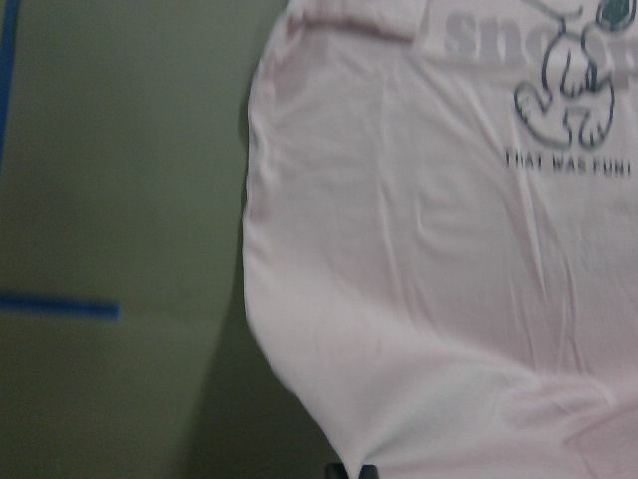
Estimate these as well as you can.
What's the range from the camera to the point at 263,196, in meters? 0.336m
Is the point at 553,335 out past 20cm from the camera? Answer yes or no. Yes
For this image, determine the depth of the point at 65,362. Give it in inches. 12.5in
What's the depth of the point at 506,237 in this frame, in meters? 0.355m
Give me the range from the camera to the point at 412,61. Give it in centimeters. 35.0cm
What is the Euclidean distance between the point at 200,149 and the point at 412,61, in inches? 6.7in
